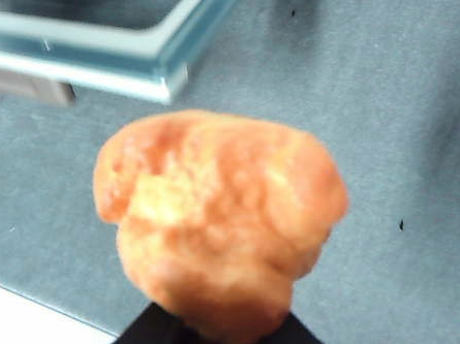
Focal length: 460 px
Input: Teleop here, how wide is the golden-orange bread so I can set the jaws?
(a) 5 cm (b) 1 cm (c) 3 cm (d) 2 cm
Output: (a)
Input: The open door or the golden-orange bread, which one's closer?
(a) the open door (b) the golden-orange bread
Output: (b)
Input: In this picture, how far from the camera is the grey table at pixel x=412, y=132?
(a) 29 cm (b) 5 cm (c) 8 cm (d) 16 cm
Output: (a)
